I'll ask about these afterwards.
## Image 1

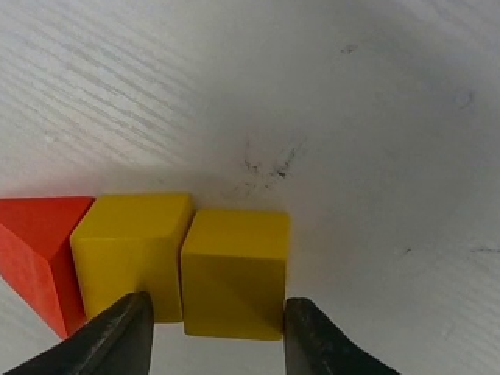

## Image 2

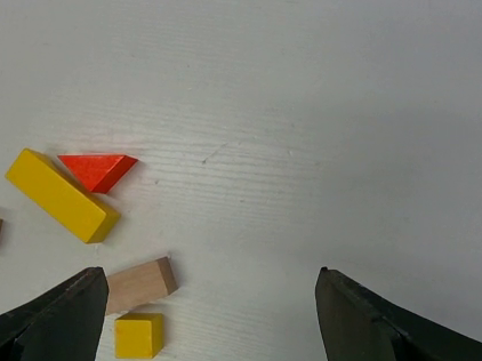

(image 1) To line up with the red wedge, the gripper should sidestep left.
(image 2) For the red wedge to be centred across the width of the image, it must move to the right.
